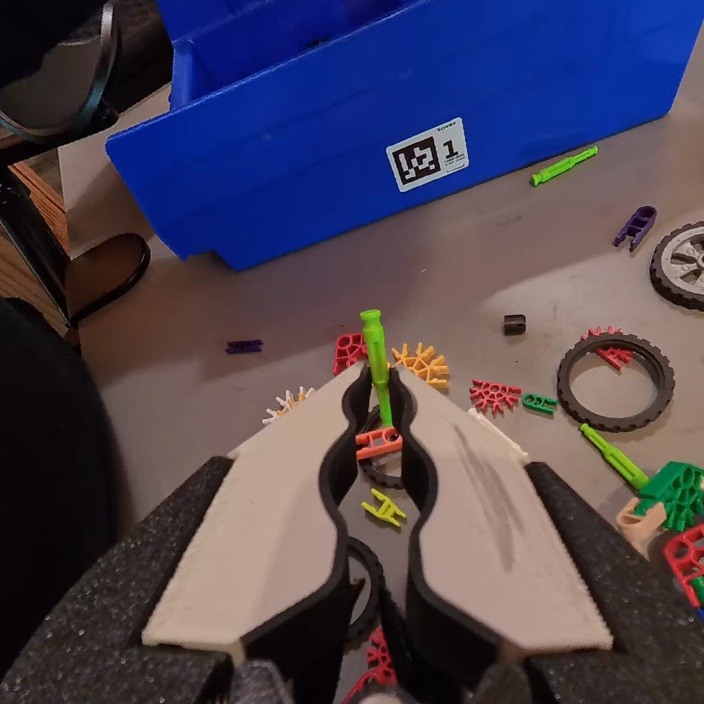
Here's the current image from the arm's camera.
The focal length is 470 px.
As the crow flies, the light green rod at x=374, y=344 to the spot at x=673, y=391 is 14 cm.
The scene depth at the bin at x=369, y=100 is 24 cm.
The distance from the camera to the light green rod at x=374, y=344 is 14 cm.
The orange connector at x=379, y=441 has a depth from the camera of 22 cm.
From the viewpoint of this photo, the spot at x=471, y=610 is 6 cm away.
The spot at x=673, y=391 sits 19 cm from the camera.
Depth-wise, of the spot at x=219, y=92 and the spot at x=100, y=214, the nearer is the spot at x=219, y=92.
